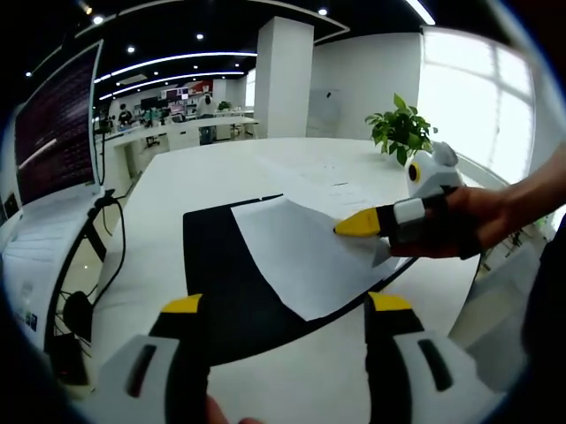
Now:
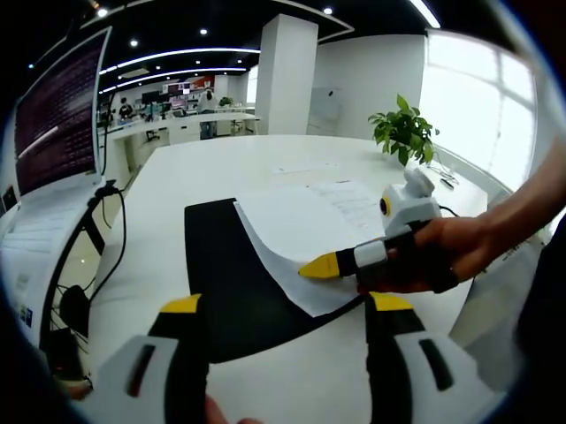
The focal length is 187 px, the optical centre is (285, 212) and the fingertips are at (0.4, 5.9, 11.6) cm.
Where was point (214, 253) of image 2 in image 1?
[212, 259]
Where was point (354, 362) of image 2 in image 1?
[352, 363]
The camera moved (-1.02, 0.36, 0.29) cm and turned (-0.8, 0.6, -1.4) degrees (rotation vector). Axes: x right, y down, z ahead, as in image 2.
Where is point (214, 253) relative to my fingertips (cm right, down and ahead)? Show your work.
In image 1: (212, 259)
Lens distortion: small
With the camera's turn undone = (212, 259) rotated by (0.8, -0.6, 1.4) degrees = (209, 255)
Shift in x = 209 - 214 = -5 px, too small to triangulate
Depth: about 27.1 cm
Right of the camera: about -11.0 cm
Down from the camera: about 6.5 cm
From the fingertips = (right, down, depth) - fingertips = (-11.0, 6.5, 27.1) - (0.4, 5.9, 11.6) = (-11.4, 0.6, 15.5) cm
Between the fingers? no
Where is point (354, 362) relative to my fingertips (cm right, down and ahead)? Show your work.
In image 1: (352, 363)
Lens distortion: too large to triangulate
Depth: about 14.7 cm
Right of the camera: about 7.7 cm
Down from the camera: about 16.8 cm
From the fingertips = (right, down, depth) - fingertips = (7.7, 16.8, 14.7) - (0.4, 5.9, 11.6) = (7.3, 10.9, 3.1) cm
Between the fingers? no
